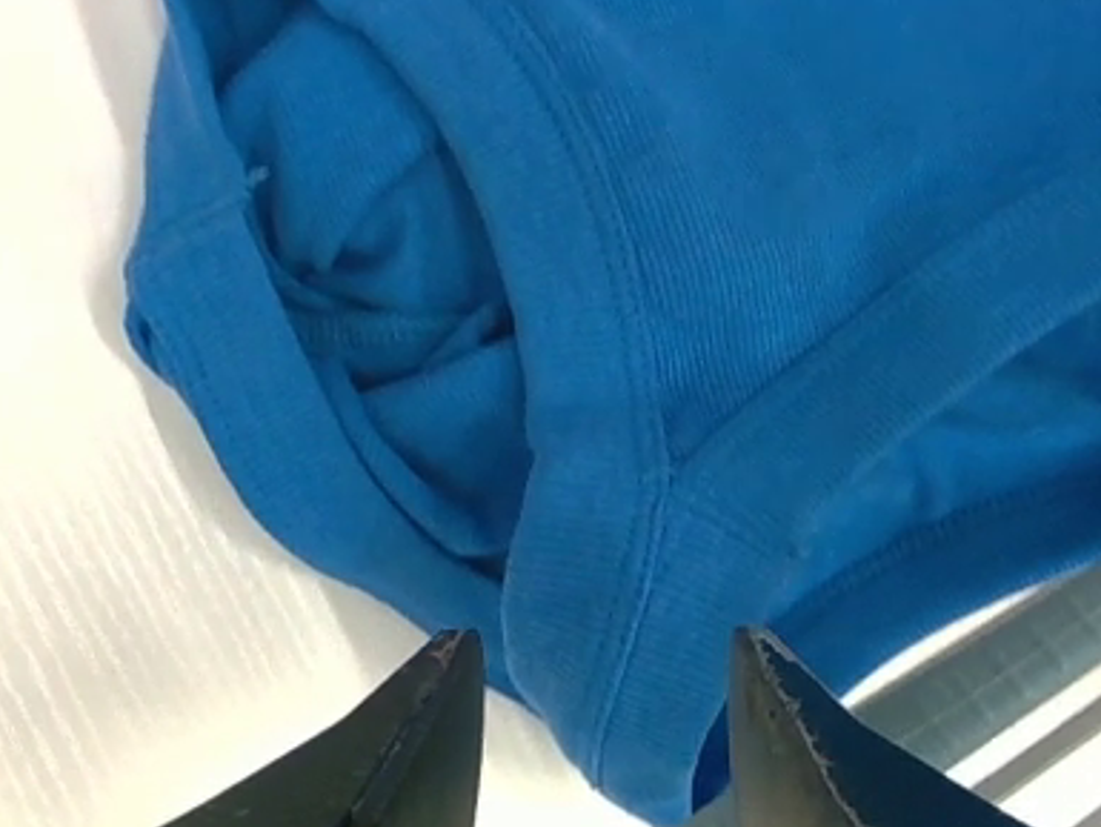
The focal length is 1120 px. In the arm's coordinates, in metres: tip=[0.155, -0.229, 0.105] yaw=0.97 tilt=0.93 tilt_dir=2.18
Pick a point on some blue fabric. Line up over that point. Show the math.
Blue fabric: pixel (684, 230)
Spot straight below the gripper: (435, 599)
Offset right in the image ≈ 0.034 m
Offset up in the image ≈ 0.067 m
Image right, in the arm's axes = (cos(yaw), sin(yaw)) = (cos(0.97), sin(0.97)) = (0.565, 0.825)
Image up, in the arm's axes = (-sin(yaw), cos(yaw)) = (-0.825, 0.565)
Move = offset right × image right + offset up × image up = 0.034 × (0.565, 0.825) + 0.067 × (-0.825, 0.565) = (-0.036, 0.066) m
Goal = tip + move = (0.155, -0.229) + (-0.036, 0.066) = (0.119, -0.163) m
Length of the move = √((-0.036)² + 0.066²) = 0.075 m
Lined up to begin with (within 0.02 m)? 0.075 ≥ 0.02, so no
